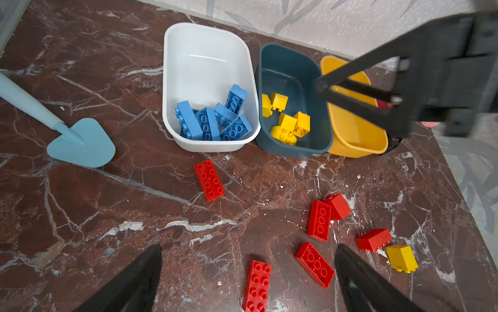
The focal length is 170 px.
- the pale blue trowel fingertip range (millimeters): 315
- L/R of the white tub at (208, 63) w.r.t. gripper: left
- sideways and up-down end effector shift to the red lego at (308, 257) (millimeters; count right and up as positive): [+111, -202]
- fingers to the white tub forward along the gripper's axis (millimeters): 386
